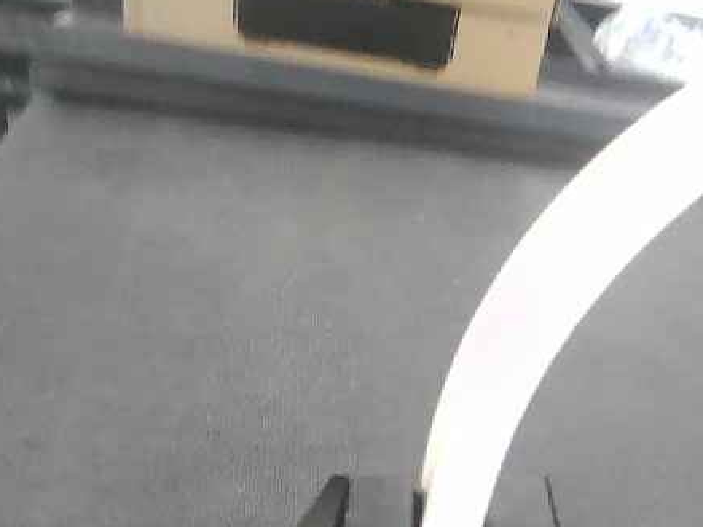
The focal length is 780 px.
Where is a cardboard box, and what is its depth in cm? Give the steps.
Pixel: (461, 21)
Opposite edges: (126, 27), (547, 27)
Span in pixels = 547 - 126 = 421 px
Real span: about 45.0 cm
Depth = focal length * real span / span in pixels = 780 * 45.0 / 421 = 83.4 cm
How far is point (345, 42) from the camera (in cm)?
85.9
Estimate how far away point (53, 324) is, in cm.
56.0
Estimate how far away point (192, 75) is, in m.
0.83
